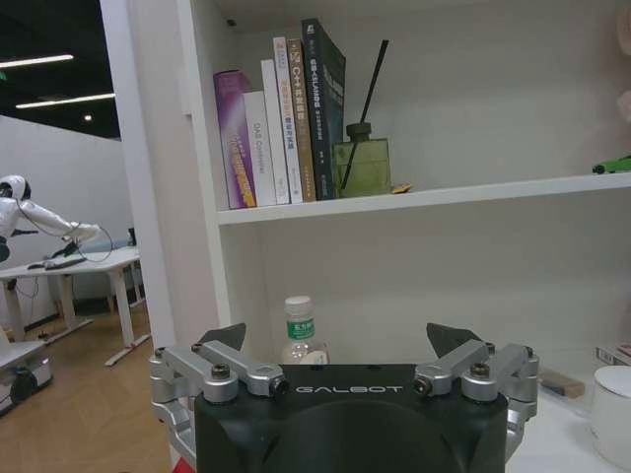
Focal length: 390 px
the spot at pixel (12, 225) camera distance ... 2.50 m
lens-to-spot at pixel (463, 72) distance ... 0.71 m
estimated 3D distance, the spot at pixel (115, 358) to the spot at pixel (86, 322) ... 1.29 m
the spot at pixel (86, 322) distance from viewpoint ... 3.90 m
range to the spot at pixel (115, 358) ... 2.90 m
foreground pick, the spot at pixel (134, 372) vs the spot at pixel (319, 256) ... the spot at pixel (319, 256)
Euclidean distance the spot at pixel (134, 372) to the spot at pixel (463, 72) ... 2.76 m
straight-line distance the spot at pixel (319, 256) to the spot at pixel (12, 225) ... 2.63 m
